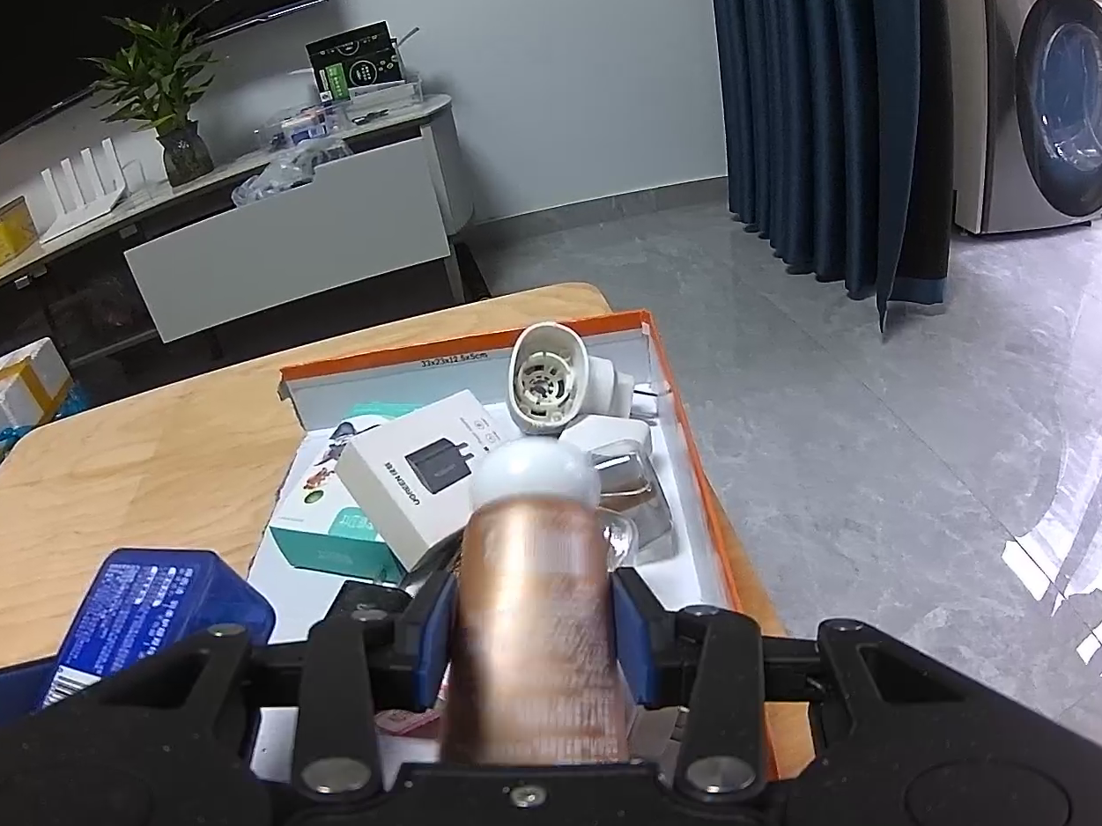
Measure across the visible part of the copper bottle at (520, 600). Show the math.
Actual span ≈ 3.0 cm
Edges: (457, 600), (610, 600)
Apparent span = 610 - 457 = 153 px
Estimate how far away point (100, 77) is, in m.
1.135
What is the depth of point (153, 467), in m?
0.429
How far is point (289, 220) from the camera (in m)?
1.090
